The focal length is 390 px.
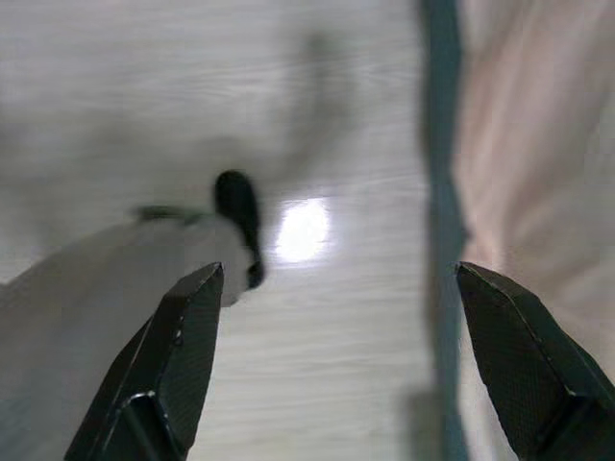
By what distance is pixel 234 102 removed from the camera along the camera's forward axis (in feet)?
2.072

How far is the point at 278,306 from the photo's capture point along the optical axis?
70.8cm

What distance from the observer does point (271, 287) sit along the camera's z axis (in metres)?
0.697

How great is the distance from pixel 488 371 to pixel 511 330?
17mm

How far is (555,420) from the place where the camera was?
0.069 metres

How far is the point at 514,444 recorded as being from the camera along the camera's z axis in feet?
0.269

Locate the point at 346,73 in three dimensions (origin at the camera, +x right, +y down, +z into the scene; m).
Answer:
(0.062, -0.245, 0.622)

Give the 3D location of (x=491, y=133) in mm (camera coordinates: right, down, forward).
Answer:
(174, -87, 367)

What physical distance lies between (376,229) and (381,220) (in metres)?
0.018

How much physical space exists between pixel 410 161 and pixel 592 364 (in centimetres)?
60.4

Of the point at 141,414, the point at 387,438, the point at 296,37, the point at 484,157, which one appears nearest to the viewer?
the point at 141,414

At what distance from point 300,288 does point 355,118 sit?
0.309m

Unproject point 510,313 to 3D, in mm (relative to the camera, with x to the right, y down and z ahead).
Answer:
(43, 19, 82)

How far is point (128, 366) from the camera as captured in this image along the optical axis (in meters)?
0.071

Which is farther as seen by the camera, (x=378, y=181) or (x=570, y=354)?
(x=378, y=181)

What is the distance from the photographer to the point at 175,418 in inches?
2.92

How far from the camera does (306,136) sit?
2.108 ft

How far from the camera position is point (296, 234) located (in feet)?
2.209

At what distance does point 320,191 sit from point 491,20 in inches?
14.59

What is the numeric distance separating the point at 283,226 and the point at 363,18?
0.354 metres

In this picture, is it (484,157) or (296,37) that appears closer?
(484,157)

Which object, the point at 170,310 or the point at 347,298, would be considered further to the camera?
the point at 347,298

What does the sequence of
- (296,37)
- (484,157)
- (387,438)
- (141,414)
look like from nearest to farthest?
(141,414) → (484,157) → (296,37) → (387,438)
